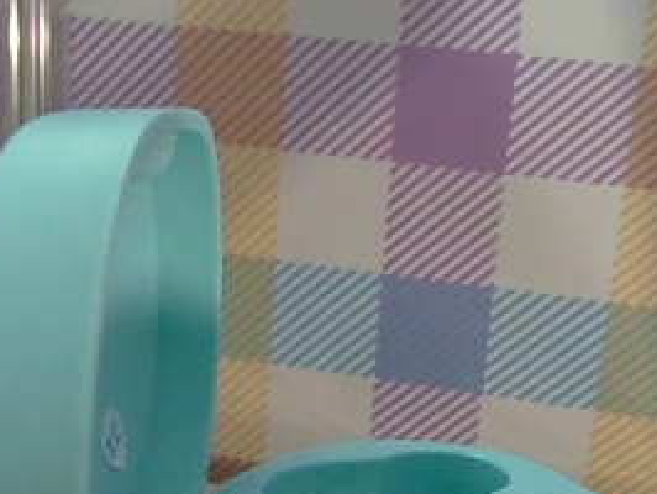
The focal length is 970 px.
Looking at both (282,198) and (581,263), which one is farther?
(282,198)

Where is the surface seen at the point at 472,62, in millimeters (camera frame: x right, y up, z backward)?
(108, 135, -714)

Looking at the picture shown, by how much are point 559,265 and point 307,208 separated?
201mm

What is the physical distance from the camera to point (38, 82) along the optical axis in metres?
0.788

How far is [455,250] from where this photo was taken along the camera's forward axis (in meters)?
0.745

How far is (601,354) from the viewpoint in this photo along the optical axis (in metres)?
0.729

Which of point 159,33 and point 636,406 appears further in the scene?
point 159,33

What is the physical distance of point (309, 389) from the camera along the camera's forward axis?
802 mm

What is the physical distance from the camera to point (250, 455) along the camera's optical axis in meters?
0.829

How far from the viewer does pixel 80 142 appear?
2.44 inches

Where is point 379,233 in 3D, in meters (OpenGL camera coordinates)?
(0.041, 0.010, -0.760)

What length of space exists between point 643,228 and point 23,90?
490 millimetres

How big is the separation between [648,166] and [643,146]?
0.049 feet

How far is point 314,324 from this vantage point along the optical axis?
2.591ft

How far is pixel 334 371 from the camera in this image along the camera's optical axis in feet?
2.601

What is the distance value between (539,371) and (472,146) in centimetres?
18.2

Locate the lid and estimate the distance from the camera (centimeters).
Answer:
[70, 398], 5.0 centimeters
